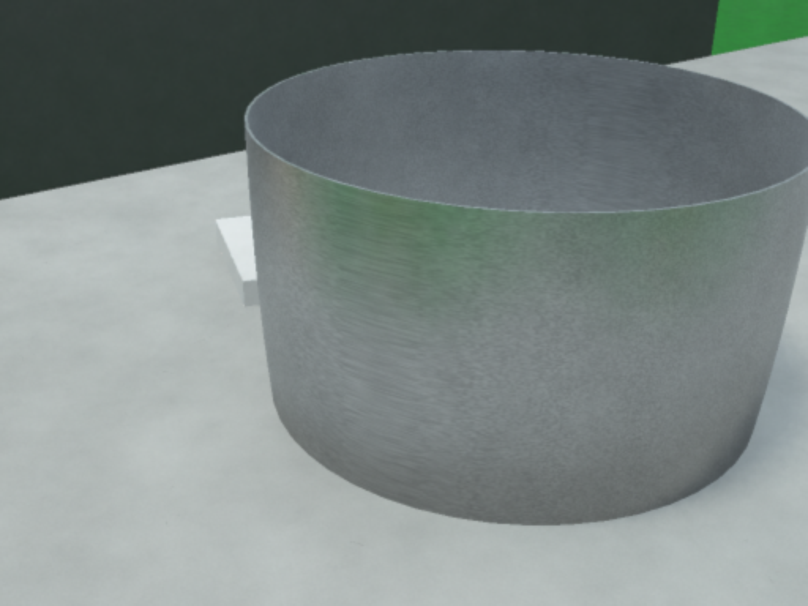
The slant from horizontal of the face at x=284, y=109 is 90 degrees.
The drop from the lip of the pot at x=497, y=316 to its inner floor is 125 mm.
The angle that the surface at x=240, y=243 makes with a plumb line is 90 degrees.
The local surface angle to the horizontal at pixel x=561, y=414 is 87 degrees.
